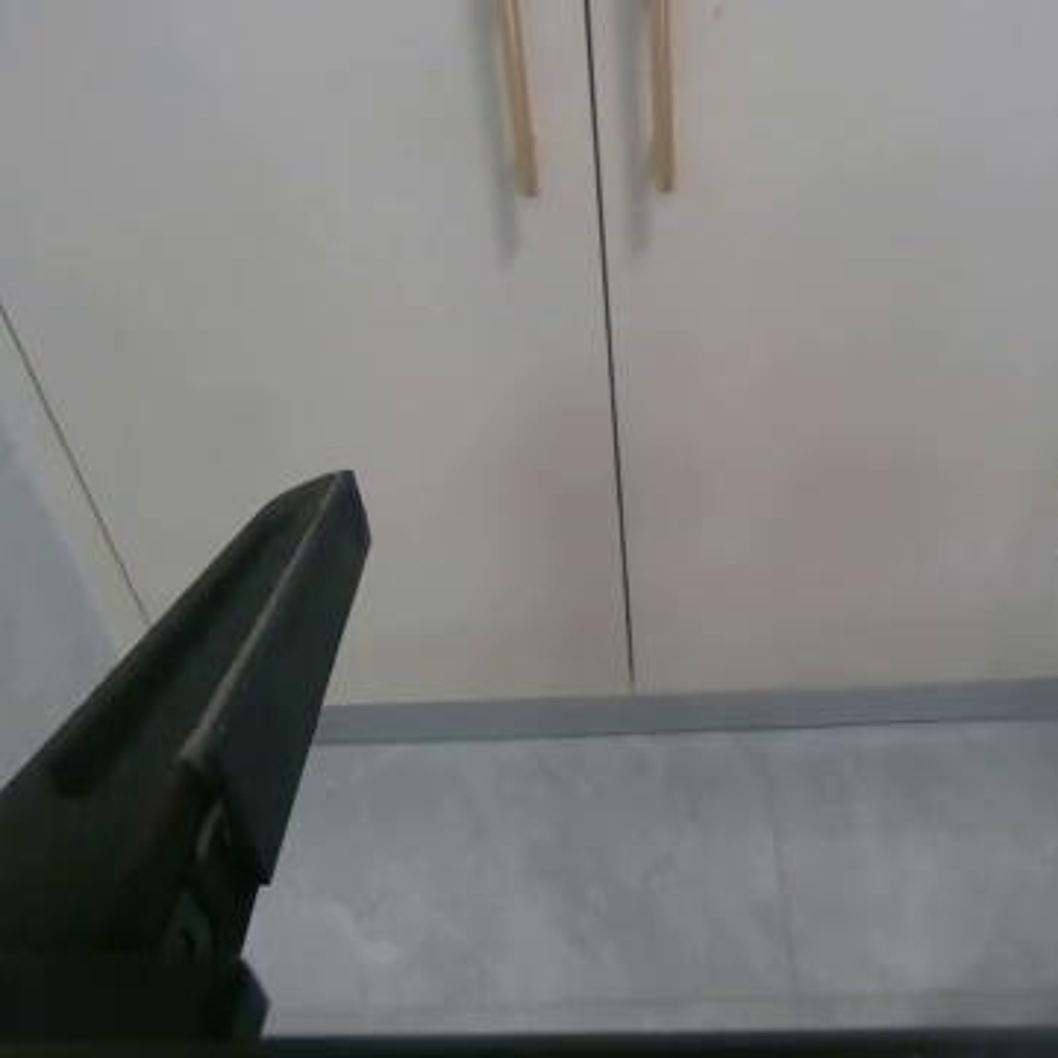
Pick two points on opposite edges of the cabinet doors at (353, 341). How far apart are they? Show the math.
Real size ~ 37.1 cm
Edge pixels: (29, 357), (604, 330)
Apparent size = sqrt((604 - 29)**2 + (357 - 330)**2) = 576 px
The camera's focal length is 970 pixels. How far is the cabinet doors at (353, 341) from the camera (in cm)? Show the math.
Distance = focal length * real size / apparent size = 970 * 37.1 / 576 = 62.5 cm
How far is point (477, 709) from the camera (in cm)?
94.1
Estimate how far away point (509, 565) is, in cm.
74.7
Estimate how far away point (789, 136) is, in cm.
55.3
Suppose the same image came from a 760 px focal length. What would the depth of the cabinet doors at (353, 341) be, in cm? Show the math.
Distance = focal length * real size / apparent size = 760 * 37.1 / 576 = 49.0 cm
